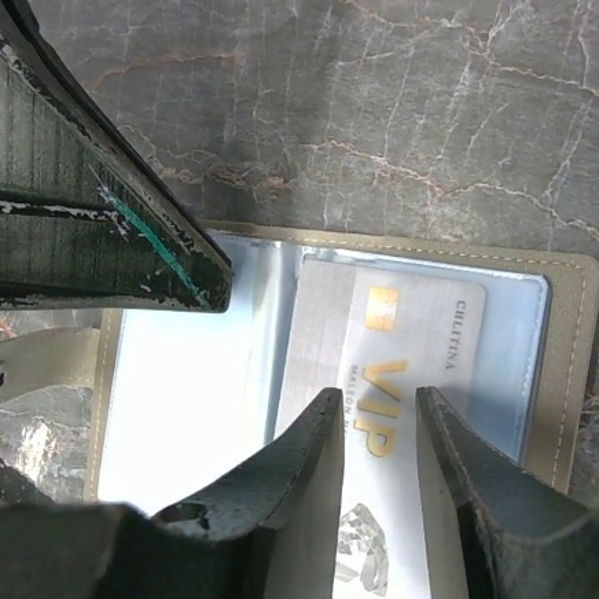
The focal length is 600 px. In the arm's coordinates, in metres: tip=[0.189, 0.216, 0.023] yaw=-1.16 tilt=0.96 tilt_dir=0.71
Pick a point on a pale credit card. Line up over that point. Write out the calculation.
Pale credit card: at (386, 326)
Going straight down, the gripper lands at: (394, 397)
Error right in the picture ≈ -0.003 m
Error up in the picture ≈ 0.019 m
Picture right, in the arm's axes = (cos(yaw), sin(yaw)) = (cos(-1.16), sin(-1.16)) = (0.399, -0.917)
Picture up, in the arm's axes = (-sin(yaw), cos(yaw)) = (0.917, 0.399)
Move = error right * picture right + error up * picture up = -0.003 * (0.399, -0.917) + 0.019 * (0.917, 0.399) = (0.016, 0.010) m
Target = tip + move = (0.189, 0.216) + (0.016, 0.010) = (0.205, 0.226) m
Distance to move = sqrt(0.016^2 + 0.010^2) = 0.019 m
Lined up to begin with (within 0.02 m)? 0.019 < 0.02, so yes
